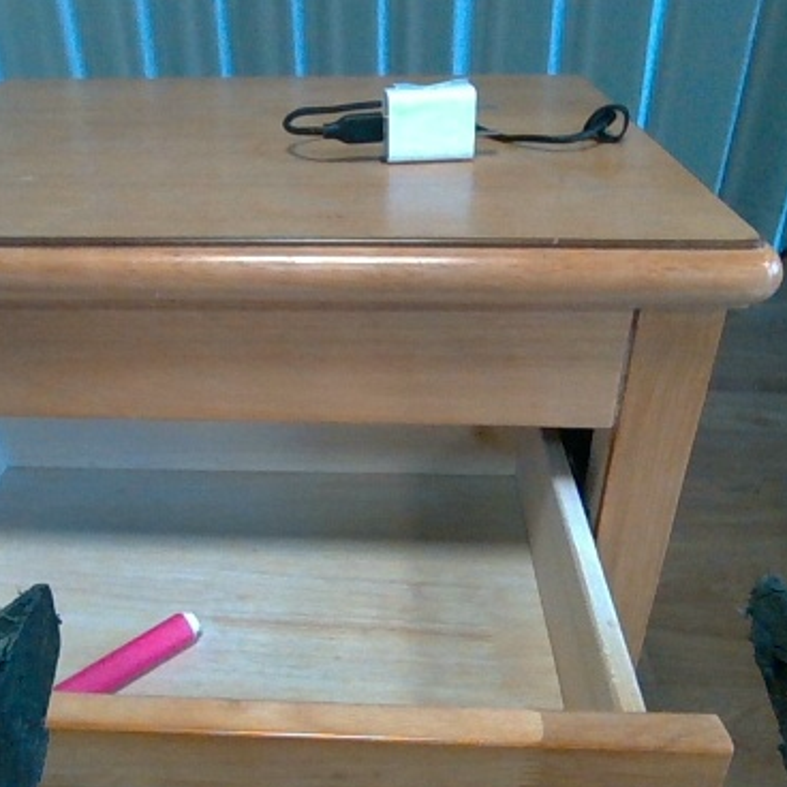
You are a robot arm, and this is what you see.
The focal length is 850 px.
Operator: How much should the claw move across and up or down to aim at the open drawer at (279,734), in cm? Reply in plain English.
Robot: Needs 2.1 centimeters to the left and 13.5 centimeters down to point at the open drawer at (279,734).
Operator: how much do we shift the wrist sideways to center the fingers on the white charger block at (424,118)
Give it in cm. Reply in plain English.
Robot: Estimate: 4.4 centimeters to the right.
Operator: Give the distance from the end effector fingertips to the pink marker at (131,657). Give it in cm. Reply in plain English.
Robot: The fingertips are 34.2 centimeters from the pink marker at (131,657).
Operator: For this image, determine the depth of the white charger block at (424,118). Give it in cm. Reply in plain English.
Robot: Its depth is about 44.2 centimeters.
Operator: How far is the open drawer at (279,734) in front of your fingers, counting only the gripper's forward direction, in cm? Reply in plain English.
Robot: Around 9.3 centimeters forward.
